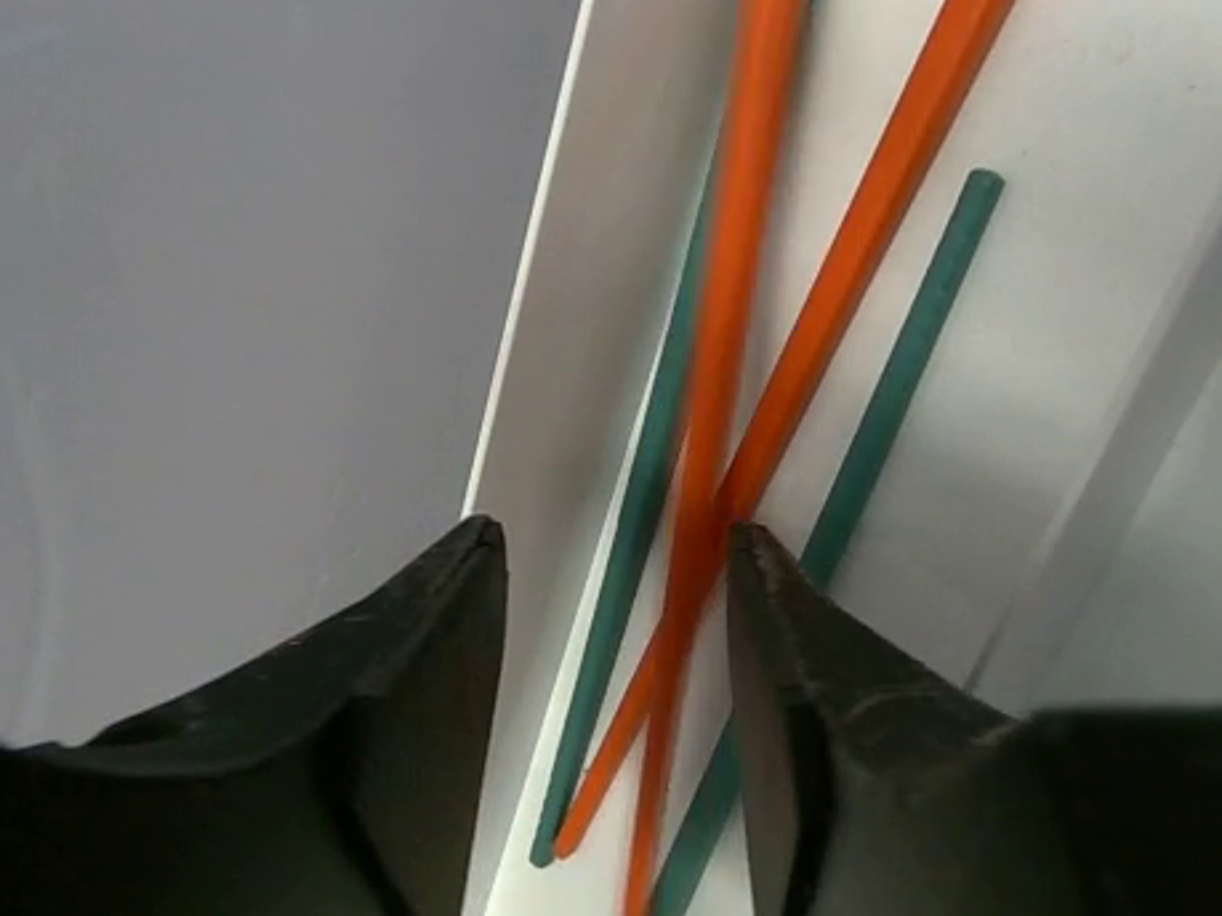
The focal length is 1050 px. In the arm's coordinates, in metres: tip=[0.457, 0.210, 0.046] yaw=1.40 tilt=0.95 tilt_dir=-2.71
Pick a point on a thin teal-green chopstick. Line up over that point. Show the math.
Thin teal-green chopstick: pixel (874, 435)
Going straight down, the gripper lands at: (711, 513)
Error right in the image ~ 0.026 m
Error up in the image ~ 0.015 m
Image right, in the arm's axes = (cos(yaw), sin(yaw)) = (cos(1.40), sin(1.40)) = (0.170, 0.985)
Image up, in the arm's axes = (-sin(yaw), cos(yaw)) = (-0.985, 0.170)
Move = error right * image right + error up * image up = 0.026 * (0.170, 0.985) + 0.015 * (-0.985, 0.170) = (-0.010, 0.028) m
Target = tip + move = (0.457, 0.210) + (-0.010, 0.028) = (0.447, 0.238) m
Length of the move = sqrt((-0.010)**2 + 0.028**2) = 0.030 m
Lined up before the move (within 0.02 m)? 0.030 >= 0.02, so no
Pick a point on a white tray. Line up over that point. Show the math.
White tray: pixel (1154, 129)
Going straight down, the gripper lands at: (711, 513)
Error right in the image ~ 0.063 m
Error up in the image ~ 0.054 m
Image right, in the arm's axes = (cos(yaw), sin(yaw)) = (cos(1.40), sin(1.40)) = (0.170, 0.985)
Image up, in the arm's axes = (-sin(yaw), cos(yaw)) = (-0.985, 0.170)
Move = error right * image right + error up * image up = 0.063 * (0.170, 0.985) + 0.054 * (-0.985, 0.170) = (-0.042, 0.071) m
Target = tip + move = (0.457, 0.210) + (-0.042, 0.071) = (0.415, 0.281) m
Length of the move = sqrt((-0.042)**2 + 0.071**2) = 0.082 m
Lined up before the move (within 0.02 m)? 0.082 >= 0.02, so no
